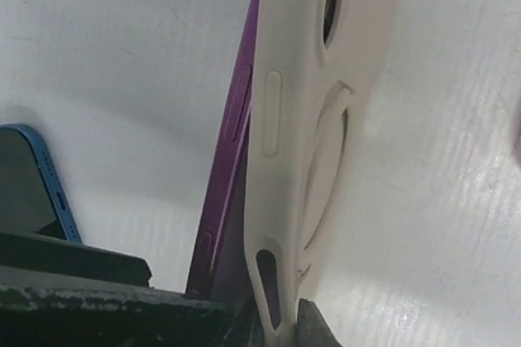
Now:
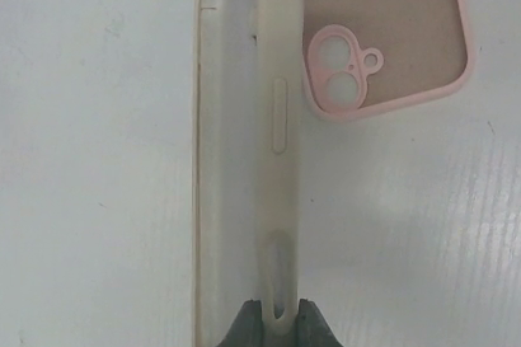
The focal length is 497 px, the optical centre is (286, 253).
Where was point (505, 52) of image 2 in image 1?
out of view
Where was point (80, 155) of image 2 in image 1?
hidden
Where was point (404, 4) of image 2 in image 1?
out of view
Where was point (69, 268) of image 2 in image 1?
hidden
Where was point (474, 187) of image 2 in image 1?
out of view
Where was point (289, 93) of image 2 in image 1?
moved
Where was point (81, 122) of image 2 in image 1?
hidden
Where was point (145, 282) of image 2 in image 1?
out of view
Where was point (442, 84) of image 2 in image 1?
out of view
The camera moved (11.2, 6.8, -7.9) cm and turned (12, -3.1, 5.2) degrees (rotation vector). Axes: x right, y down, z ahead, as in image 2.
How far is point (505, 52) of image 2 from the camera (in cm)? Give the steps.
Match in image 1: out of view, so can't triangulate
Depth: about 21.2 cm
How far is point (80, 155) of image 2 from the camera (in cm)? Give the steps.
Match in image 1: hidden, so can't triangulate
Depth: about 27.0 cm
